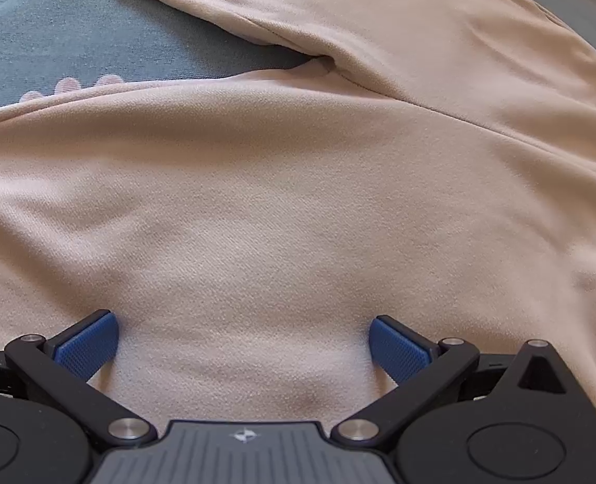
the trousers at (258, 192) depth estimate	6.5 in
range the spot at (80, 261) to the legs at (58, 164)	2.1 in
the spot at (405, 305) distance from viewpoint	6.0 in
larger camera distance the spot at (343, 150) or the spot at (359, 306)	the spot at (343, 150)
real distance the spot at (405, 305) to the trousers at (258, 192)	3.0 in
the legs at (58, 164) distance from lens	6.1 in
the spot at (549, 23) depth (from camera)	10.2 in
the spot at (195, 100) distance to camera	6.7 in
